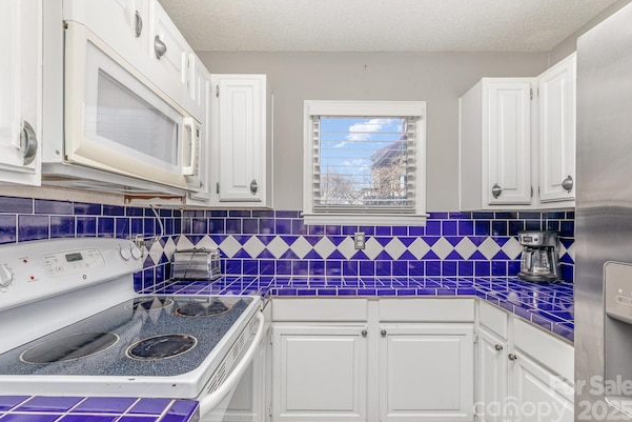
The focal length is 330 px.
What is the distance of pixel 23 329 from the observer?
1053 millimetres

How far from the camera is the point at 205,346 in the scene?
101cm

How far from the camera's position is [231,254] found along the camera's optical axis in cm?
228

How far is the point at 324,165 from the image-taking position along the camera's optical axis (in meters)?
2.30

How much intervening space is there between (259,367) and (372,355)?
0.64 m

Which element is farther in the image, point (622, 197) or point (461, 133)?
point (461, 133)

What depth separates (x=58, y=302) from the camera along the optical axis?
119 cm

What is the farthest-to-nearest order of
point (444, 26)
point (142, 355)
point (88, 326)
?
1. point (444, 26)
2. point (88, 326)
3. point (142, 355)

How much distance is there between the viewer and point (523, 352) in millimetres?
1466

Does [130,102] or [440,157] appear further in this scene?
[440,157]

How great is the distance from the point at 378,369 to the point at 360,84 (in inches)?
71.4

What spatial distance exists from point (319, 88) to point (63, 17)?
1.67 m

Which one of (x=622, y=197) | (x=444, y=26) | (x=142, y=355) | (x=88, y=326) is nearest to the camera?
(x=622, y=197)

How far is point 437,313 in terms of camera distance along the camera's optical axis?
185 cm

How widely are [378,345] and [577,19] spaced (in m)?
2.19

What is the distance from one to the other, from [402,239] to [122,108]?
1799 millimetres

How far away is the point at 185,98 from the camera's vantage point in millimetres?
1481

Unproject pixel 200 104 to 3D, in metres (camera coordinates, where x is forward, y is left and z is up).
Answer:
(1.71, 0.58, 0.54)

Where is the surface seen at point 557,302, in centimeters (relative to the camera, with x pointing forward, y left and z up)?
(156, -114, -43)

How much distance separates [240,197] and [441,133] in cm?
143

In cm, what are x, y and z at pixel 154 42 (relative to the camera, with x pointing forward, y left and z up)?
(121, 58, 60)

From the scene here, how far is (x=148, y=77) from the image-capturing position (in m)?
1.14

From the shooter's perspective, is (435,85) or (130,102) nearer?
(130,102)
